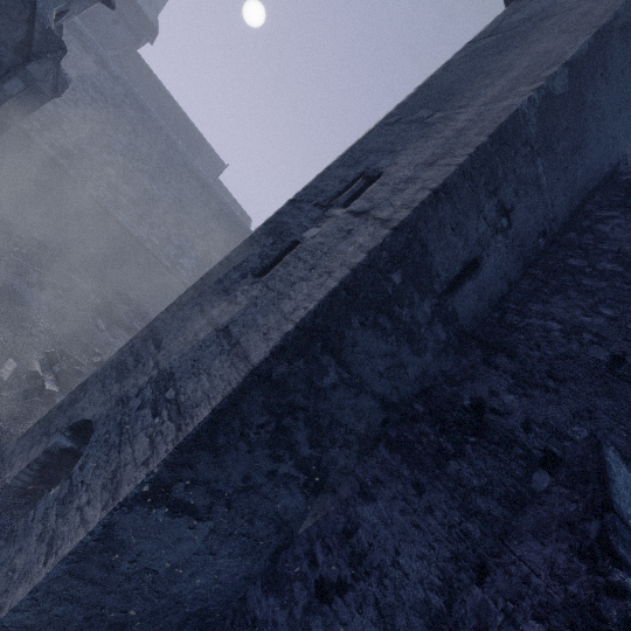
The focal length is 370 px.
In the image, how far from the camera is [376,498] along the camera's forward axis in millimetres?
4971

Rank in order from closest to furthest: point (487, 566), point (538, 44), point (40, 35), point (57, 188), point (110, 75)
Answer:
point (487, 566), point (538, 44), point (40, 35), point (57, 188), point (110, 75)

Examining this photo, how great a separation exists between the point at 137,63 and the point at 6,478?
39.0m

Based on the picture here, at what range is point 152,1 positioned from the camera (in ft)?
105

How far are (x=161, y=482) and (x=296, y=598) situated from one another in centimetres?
233

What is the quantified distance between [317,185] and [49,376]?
7.19m

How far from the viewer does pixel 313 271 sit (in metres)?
4.79

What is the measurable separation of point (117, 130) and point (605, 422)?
86.3 feet

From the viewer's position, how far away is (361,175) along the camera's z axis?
237 inches

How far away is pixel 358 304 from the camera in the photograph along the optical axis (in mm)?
4488

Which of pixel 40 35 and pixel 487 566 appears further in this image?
pixel 40 35

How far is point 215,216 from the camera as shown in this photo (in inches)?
1080

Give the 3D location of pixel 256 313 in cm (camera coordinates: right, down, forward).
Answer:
(-75, -3, 487)

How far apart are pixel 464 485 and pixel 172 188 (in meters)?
25.1

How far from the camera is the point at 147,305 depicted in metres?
23.0

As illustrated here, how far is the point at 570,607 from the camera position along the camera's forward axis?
282 centimetres

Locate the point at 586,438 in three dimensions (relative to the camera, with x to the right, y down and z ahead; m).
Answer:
(2.96, 1.34, 3.98)

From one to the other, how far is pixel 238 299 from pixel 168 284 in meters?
19.4

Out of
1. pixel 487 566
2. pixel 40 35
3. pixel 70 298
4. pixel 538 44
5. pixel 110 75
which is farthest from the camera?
pixel 110 75

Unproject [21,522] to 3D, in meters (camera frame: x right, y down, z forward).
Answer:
(-3.39, 2.39, 4.61)

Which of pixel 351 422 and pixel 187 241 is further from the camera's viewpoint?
pixel 187 241

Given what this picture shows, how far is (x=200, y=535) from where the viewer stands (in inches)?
176

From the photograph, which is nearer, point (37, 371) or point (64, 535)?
point (64, 535)
